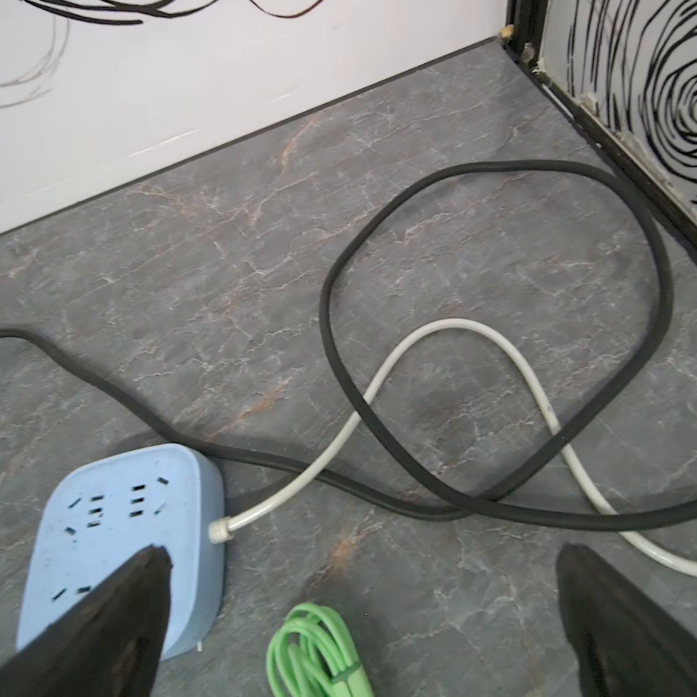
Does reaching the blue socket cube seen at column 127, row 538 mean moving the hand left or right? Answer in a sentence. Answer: Horizontally, the blue socket cube seen at column 127, row 538 is offset from the gripper to the left.
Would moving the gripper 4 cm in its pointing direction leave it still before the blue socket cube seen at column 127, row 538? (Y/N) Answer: Y
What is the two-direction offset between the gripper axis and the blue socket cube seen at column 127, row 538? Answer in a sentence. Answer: To line the gripper up with the blue socket cube seen at column 127, row 538 in its own frame, it should move 12.4 cm left and 9.3 cm down.
